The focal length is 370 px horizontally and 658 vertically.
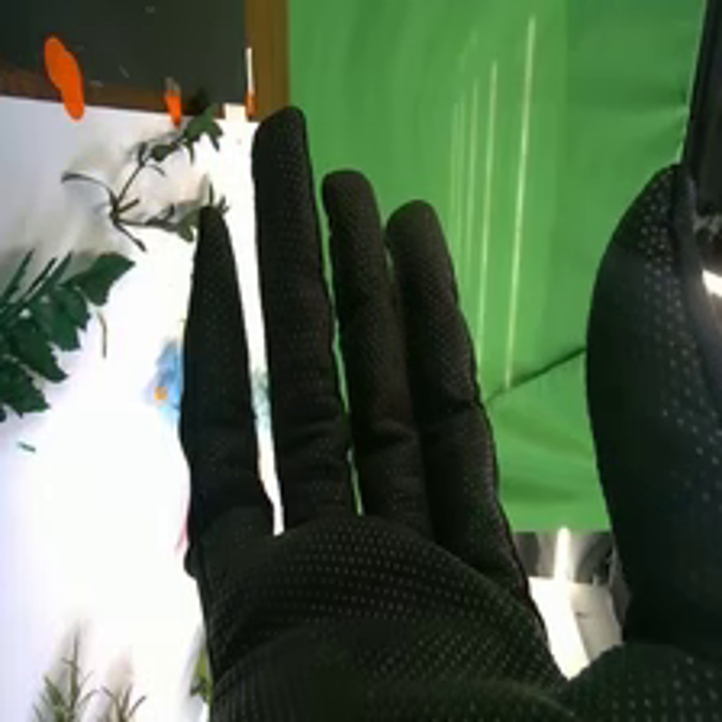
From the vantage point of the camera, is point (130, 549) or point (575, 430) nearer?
point (130, 549)

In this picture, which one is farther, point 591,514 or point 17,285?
point 591,514

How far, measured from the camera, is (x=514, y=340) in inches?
54.30

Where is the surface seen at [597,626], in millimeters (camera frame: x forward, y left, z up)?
(3174, -2052, -1327)

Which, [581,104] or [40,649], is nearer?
[40,649]

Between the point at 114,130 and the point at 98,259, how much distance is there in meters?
0.045

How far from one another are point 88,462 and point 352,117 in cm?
119.5

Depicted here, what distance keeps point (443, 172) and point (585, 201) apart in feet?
1.666

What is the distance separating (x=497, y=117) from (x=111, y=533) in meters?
1.322

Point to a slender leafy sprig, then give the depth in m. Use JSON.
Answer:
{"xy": [165, 149], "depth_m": 0.247}

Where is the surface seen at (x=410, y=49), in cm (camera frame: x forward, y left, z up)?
(123.1, -15.7, 59.0)

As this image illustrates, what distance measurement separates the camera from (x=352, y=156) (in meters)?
1.297

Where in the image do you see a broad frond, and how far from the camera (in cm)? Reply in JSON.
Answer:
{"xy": [56, 330], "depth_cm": 17.6}

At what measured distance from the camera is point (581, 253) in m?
1.314

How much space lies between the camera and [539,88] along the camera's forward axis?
48.64 inches

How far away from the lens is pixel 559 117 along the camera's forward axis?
124.7 centimetres

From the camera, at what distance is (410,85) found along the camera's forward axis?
1247 mm

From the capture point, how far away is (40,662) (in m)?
0.172

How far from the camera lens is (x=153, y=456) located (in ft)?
0.795
